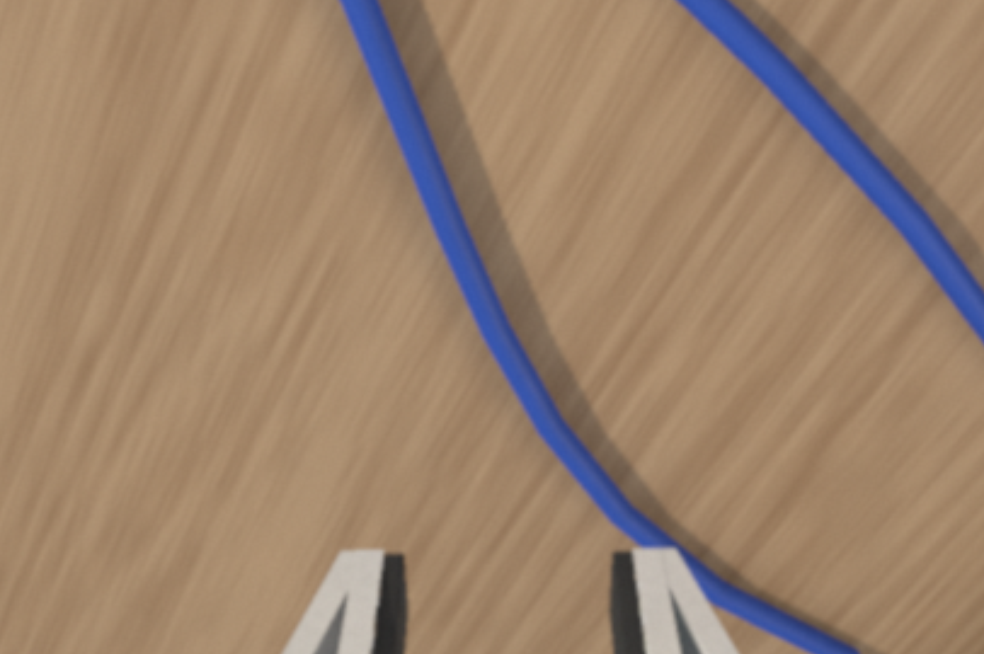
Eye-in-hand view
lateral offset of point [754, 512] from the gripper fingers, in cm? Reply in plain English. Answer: Seen from the wrist camera, point [754, 512] is offset from the fingertips by 4.8 centimetres right.
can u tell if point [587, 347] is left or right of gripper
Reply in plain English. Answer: To bring the tool in line with point [587, 347], nudge it right.
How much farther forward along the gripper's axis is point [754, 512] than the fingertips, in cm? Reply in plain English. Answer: The gripper's remaining advance to be level with point [754, 512] is 7.5 centimetres.
